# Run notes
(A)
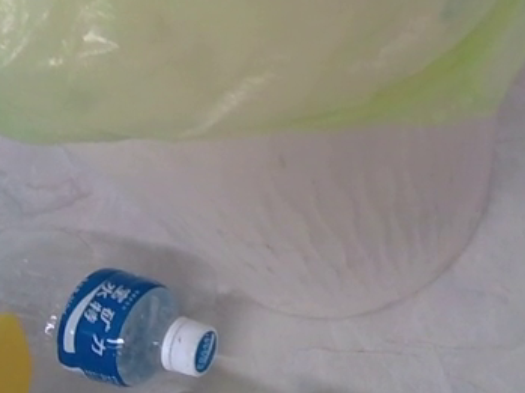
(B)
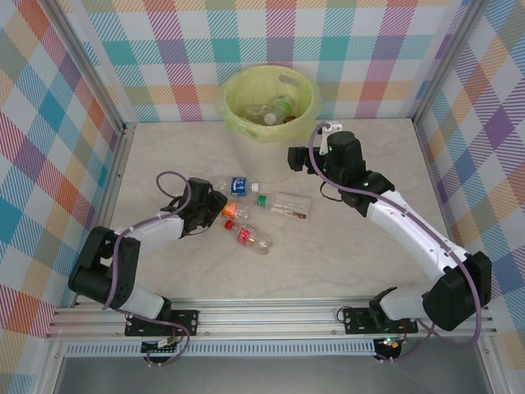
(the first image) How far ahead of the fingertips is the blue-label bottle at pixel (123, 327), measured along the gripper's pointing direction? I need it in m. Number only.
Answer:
0.186
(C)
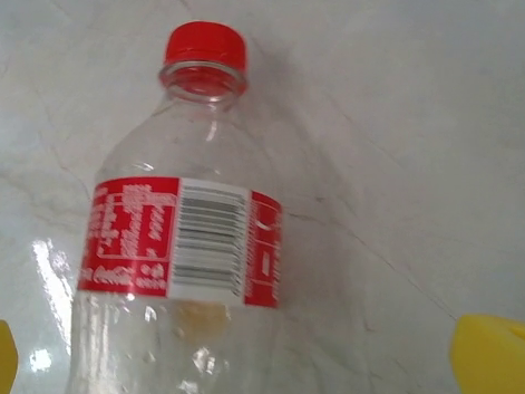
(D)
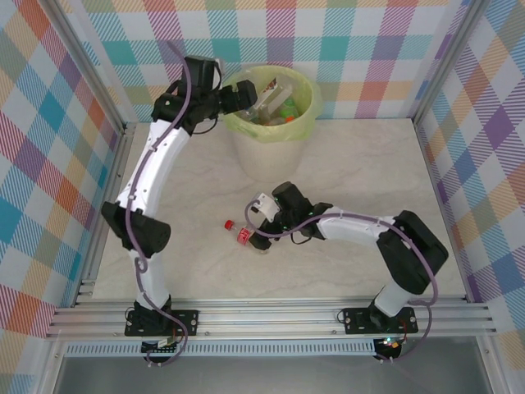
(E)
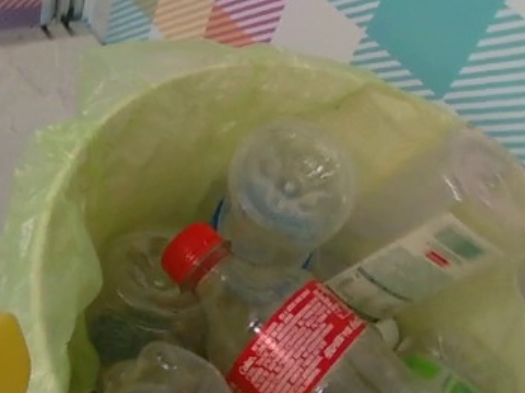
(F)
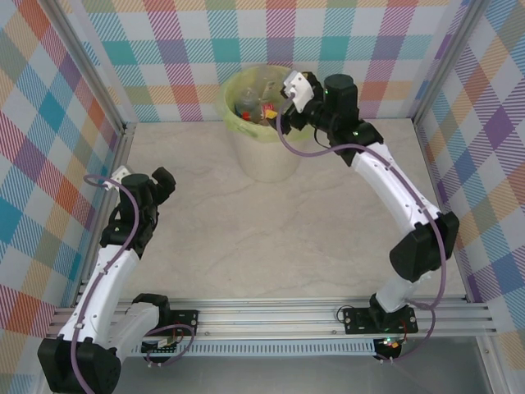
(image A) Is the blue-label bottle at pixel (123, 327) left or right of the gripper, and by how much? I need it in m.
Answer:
left by 0.111
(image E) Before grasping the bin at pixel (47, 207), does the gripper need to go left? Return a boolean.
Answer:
true
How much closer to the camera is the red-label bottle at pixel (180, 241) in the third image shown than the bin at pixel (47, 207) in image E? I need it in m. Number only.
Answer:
0.089
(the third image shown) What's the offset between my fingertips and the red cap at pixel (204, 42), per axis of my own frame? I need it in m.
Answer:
left by 0.009, up by 0.047 and forward by 0.086
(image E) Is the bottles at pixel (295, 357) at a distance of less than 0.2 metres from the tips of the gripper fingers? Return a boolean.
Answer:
true
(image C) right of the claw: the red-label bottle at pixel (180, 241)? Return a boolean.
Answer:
false
